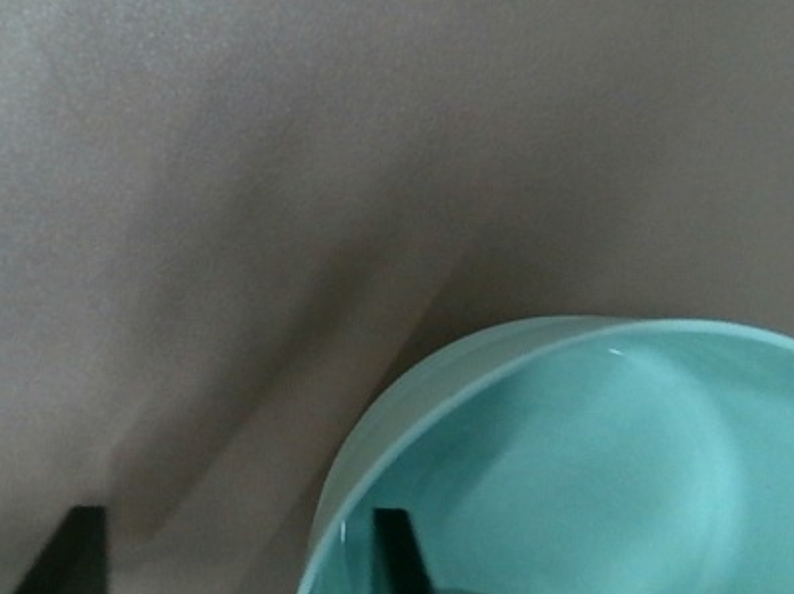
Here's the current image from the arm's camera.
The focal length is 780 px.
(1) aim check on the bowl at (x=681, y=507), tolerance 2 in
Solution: no
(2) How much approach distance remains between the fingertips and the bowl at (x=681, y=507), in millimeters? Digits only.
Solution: 8
